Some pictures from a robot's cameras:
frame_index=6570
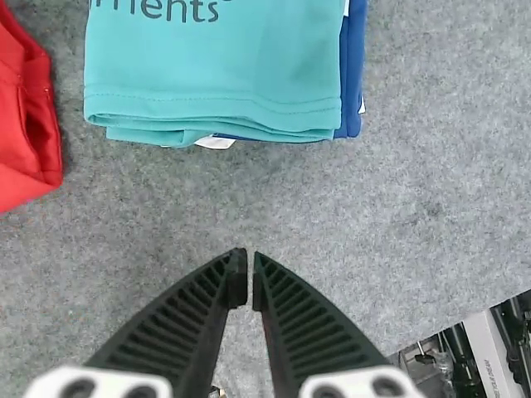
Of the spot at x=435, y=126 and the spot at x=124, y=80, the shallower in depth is the spot at x=124, y=80.
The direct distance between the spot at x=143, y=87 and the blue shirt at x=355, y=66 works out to 12 cm.
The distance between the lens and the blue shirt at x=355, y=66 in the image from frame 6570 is 22 cm.
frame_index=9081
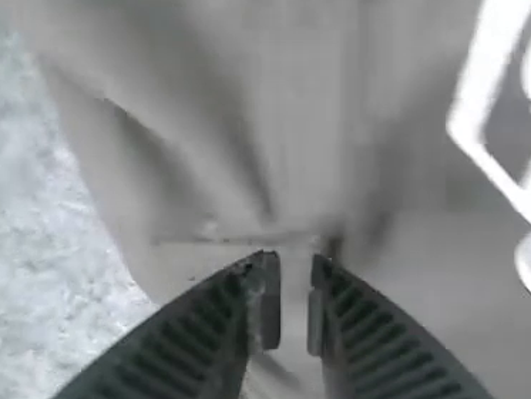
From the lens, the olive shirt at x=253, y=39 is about 15 cm away.
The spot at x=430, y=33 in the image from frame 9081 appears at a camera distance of 14 cm.
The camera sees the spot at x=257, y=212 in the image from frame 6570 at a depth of 28 cm.
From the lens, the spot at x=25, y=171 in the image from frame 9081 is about 18 cm away.
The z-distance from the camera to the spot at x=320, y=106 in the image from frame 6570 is 21 cm.
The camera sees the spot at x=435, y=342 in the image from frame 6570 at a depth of 119 cm.
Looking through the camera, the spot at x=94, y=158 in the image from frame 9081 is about 17 cm away.
